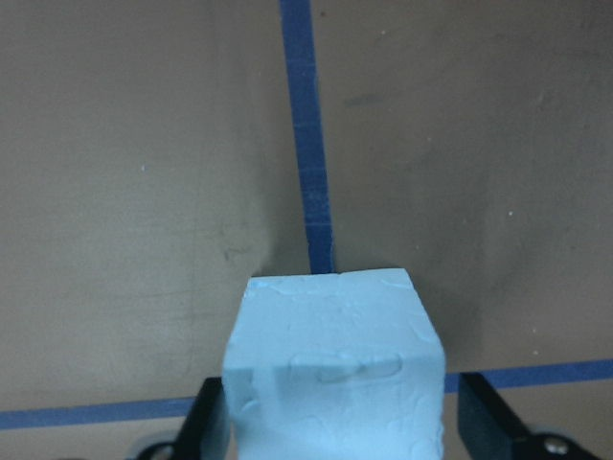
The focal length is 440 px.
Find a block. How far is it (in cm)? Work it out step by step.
Location: (335, 358)
Opposite edges: (223, 364), (443, 364)
Size in the image = 443 - 223 = 220 px
Actual size: about 5.8 cm
Distance from the camera = focal length * actual size / size in the image = 440 * 5.8 / 220 = 11.6 cm
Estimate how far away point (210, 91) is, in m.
0.149
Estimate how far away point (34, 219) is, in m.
0.164
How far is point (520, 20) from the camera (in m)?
0.141
